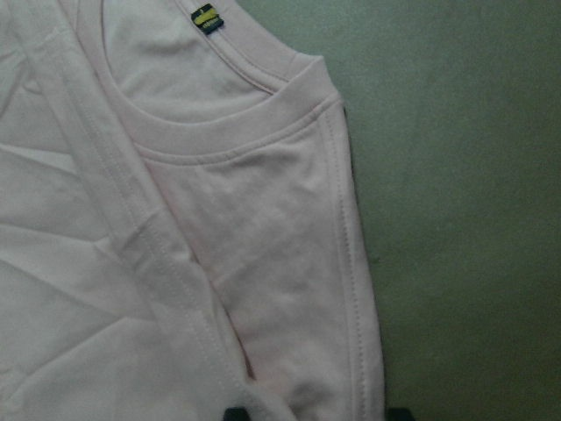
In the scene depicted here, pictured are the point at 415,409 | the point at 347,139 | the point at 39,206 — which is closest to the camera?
the point at 415,409

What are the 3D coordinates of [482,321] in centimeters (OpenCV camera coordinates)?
(7.2, 4.0, 14.5)

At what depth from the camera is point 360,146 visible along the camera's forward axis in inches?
6.71

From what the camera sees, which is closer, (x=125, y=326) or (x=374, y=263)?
(x=374, y=263)

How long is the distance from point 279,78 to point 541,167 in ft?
0.371

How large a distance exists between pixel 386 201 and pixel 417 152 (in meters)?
0.024

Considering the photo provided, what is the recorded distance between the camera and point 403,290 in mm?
154

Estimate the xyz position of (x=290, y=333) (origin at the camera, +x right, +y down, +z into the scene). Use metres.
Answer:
(0.004, 0.050, 0.162)

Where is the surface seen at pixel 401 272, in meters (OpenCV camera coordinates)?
(0.046, 0.024, 0.156)

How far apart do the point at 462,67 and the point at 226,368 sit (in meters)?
0.155

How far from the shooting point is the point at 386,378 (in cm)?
15.0

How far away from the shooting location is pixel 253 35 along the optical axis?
0.196m

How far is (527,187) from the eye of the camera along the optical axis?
5.89 inches

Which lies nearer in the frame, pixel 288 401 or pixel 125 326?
pixel 288 401

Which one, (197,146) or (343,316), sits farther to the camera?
(197,146)

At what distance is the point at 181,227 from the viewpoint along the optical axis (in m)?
0.186

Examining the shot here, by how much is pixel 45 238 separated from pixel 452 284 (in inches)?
7.53

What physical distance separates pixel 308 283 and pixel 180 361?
64 mm

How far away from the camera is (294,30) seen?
0.626 ft

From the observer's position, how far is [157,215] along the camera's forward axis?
0.184m

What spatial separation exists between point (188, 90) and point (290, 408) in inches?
5.91

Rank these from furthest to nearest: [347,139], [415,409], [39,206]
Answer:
[39,206] → [347,139] → [415,409]

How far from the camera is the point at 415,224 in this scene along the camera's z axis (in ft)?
0.518
